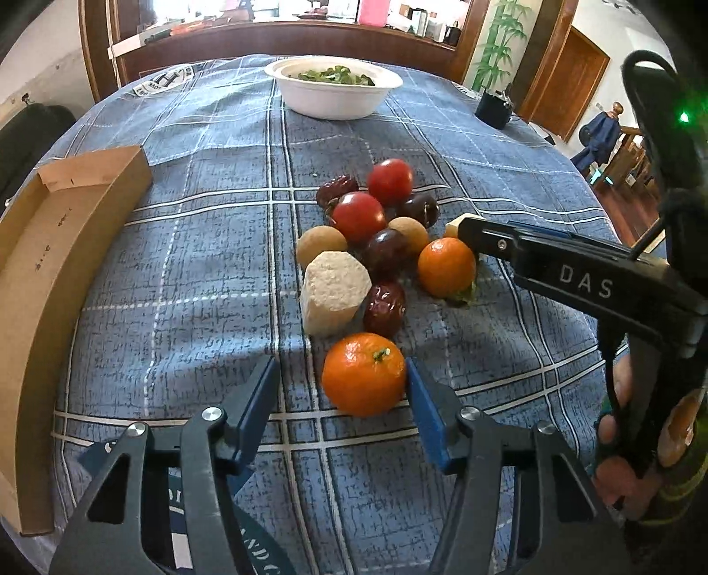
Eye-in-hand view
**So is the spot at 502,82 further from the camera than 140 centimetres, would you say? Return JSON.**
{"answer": false}

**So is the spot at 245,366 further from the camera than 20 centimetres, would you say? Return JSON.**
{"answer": false}

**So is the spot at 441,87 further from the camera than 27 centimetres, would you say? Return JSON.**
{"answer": true}

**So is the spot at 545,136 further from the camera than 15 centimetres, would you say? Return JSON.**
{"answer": true}

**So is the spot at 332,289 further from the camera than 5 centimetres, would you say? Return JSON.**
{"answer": true}

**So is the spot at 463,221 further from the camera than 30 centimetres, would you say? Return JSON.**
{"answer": false}

